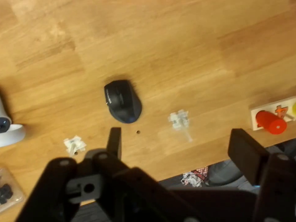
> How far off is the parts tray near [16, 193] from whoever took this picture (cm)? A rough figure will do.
Estimated at 55 cm.
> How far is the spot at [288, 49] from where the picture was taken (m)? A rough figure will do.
About 0.49 m.
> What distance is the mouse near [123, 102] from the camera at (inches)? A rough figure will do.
Somewhere near 18 in.
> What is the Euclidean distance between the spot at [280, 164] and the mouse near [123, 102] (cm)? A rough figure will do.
They're about 37 cm apart.
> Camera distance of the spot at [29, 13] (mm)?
Roughly 421 mm from the viewpoint.
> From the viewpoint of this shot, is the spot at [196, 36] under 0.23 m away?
No.
